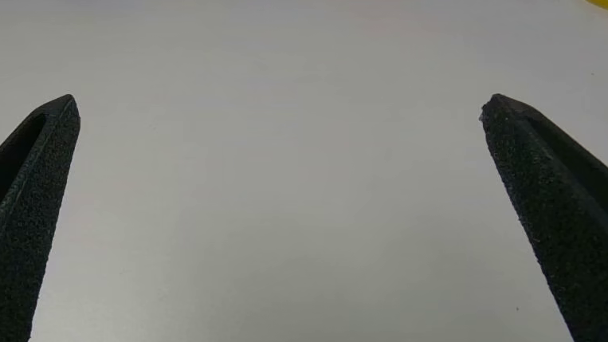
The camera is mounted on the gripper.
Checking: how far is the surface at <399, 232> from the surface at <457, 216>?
1.3 in

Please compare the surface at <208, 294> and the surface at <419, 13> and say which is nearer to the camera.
the surface at <208, 294>

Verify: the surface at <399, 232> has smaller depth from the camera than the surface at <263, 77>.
yes

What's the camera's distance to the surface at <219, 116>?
12.7 in

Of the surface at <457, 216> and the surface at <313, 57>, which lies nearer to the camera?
the surface at <457, 216>

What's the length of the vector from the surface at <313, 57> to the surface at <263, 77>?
1.8 in

